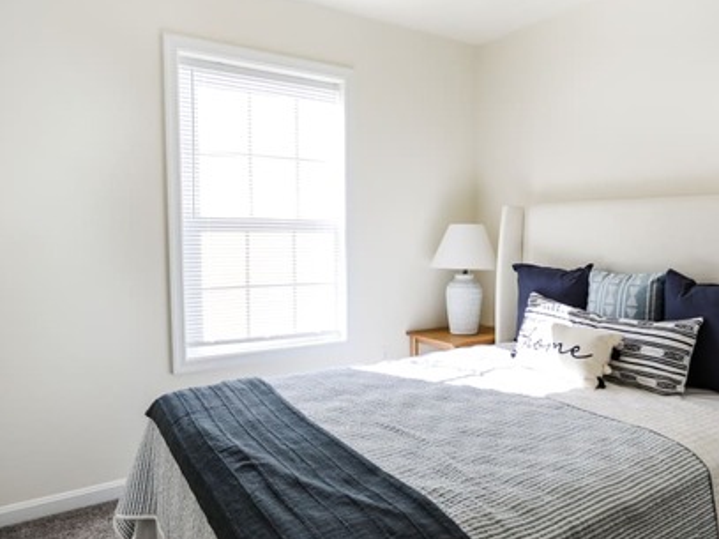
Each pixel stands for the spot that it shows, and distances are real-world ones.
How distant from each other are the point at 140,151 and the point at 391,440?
1.89m

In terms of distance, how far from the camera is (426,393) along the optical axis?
2060 mm

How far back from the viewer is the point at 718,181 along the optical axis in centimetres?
227

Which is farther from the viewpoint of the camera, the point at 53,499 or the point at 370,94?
the point at 370,94

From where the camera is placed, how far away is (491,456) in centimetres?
147

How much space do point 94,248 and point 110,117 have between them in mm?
596

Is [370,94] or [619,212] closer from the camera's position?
[619,212]

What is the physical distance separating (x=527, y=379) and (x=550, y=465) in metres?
0.85

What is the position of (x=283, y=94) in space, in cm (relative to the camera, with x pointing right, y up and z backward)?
(-40, 95, -307)

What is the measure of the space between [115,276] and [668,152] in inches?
104

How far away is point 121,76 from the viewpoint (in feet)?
8.72

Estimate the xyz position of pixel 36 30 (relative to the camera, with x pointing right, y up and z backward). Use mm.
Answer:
(-1341, 1002, -2499)

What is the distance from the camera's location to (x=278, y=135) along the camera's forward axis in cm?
308

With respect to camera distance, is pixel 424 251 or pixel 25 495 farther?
pixel 424 251

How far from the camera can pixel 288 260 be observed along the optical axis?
3151 millimetres

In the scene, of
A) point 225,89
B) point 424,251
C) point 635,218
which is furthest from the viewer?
point 424,251

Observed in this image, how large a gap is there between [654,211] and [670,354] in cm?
76

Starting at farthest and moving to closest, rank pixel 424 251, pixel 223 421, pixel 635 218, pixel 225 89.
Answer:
pixel 424 251 > pixel 225 89 > pixel 635 218 > pixel 223 421

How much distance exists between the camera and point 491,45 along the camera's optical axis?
3.51 metres

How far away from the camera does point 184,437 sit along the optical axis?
1.75 meters

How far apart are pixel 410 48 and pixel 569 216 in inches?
57.0

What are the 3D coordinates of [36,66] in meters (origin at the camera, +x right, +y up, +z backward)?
(-1.34, 0.86, -2.50)

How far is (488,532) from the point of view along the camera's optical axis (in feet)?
3.66
